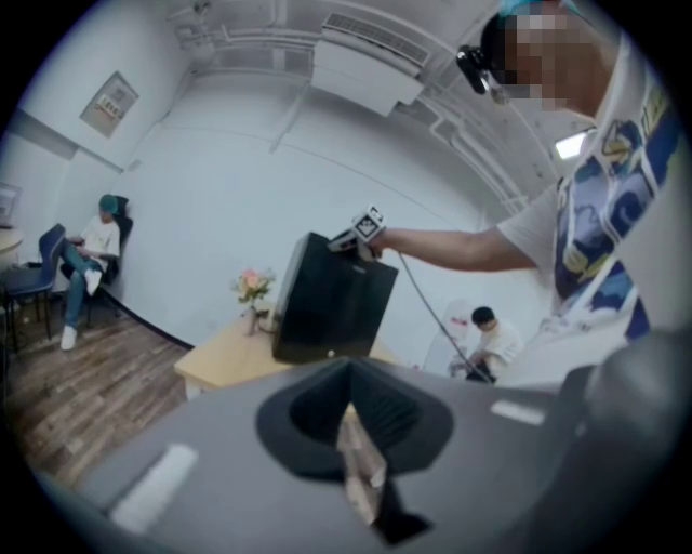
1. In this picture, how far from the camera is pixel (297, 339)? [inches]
21 inches, roughly.
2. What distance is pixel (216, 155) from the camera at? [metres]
1.07 metres from the camera.
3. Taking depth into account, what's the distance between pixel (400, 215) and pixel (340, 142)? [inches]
Approximately 37 inches.
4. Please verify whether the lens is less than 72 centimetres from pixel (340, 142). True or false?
false
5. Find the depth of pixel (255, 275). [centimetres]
I'd say 54 centimetres.
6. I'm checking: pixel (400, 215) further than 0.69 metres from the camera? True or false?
true
